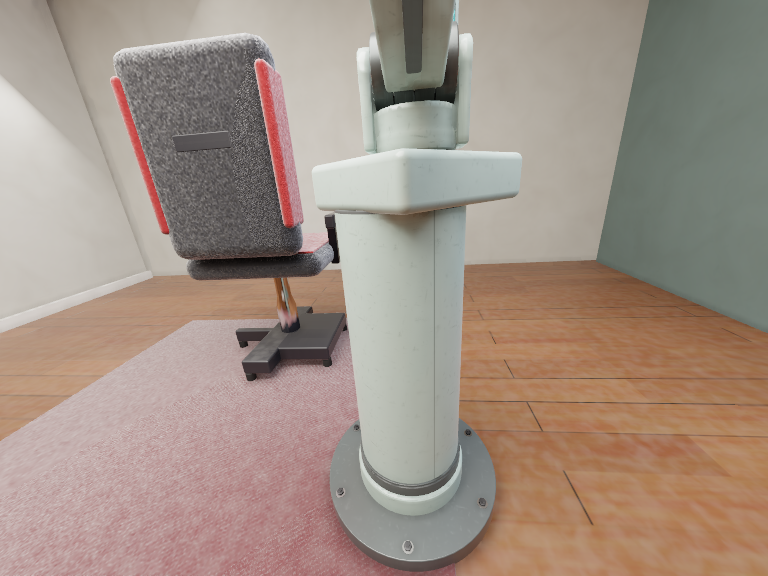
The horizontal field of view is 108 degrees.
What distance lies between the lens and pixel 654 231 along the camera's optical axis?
205.1 centimetres

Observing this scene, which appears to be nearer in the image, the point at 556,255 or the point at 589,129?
the point at 589,129

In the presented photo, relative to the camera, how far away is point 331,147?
2.62 m

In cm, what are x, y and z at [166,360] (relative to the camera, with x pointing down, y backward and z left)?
(39.4, -151.4, 118.1)

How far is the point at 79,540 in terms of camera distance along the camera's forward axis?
0.73 m

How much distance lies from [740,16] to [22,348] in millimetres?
4583

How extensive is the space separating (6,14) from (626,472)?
4.63 m

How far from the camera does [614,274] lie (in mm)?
2343

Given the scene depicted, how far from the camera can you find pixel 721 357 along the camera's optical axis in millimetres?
1258

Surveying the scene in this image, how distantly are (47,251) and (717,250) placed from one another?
15.778 ft

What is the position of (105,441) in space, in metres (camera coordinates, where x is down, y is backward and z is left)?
(0.563, -1.023, 1.022)

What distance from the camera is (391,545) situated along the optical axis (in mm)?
642

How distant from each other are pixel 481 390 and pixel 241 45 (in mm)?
1441

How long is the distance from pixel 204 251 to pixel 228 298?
1.51m

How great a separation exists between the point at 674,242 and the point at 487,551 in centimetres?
232.5

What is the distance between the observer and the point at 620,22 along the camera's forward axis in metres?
2.13

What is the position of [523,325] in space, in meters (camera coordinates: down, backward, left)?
(0.221, -1.640, -0.820)

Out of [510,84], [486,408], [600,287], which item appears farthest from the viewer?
[510,84]

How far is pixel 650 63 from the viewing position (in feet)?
6.71

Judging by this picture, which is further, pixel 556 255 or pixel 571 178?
pixel 556 255

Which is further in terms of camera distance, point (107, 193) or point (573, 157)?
point (107, 193)

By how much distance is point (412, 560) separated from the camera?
61.4 cm

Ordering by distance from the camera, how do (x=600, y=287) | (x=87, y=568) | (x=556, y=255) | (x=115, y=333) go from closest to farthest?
(x=87, y=568) < (x=115, y=333) < (x=600, y=287) < (x=556, y=255)
